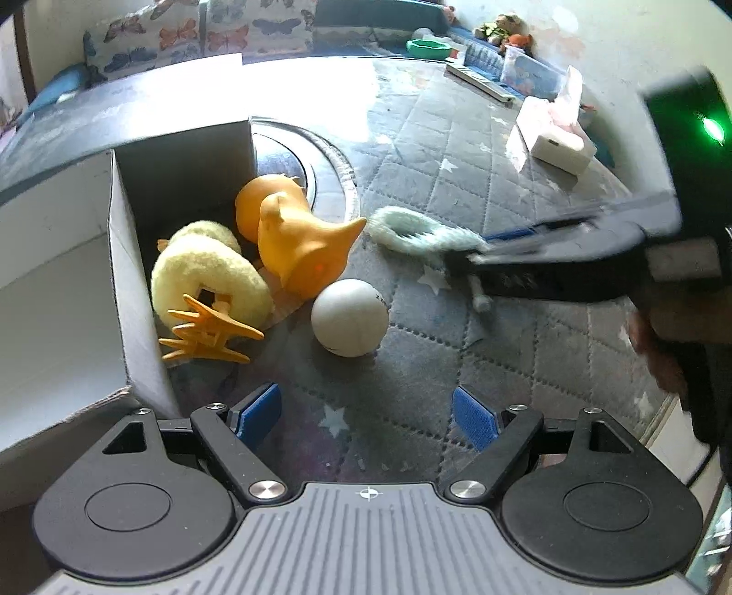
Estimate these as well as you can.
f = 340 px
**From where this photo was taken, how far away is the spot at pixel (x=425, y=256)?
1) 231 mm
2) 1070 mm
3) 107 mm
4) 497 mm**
1

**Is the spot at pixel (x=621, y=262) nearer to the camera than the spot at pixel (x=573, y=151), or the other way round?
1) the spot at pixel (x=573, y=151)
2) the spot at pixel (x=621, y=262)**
2

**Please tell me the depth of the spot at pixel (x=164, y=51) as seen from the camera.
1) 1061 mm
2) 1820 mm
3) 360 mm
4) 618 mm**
1

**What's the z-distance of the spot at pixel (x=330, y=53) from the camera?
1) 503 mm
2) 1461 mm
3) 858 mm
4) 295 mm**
2

